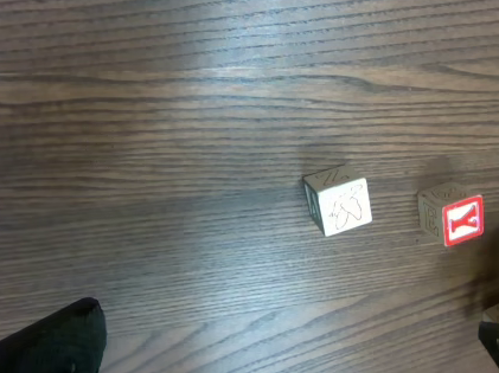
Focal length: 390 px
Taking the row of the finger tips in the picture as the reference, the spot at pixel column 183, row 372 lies below it.
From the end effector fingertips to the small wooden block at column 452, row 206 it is 179 mm.
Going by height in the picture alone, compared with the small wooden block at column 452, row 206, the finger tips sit lower.
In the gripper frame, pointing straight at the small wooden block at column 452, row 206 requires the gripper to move down.
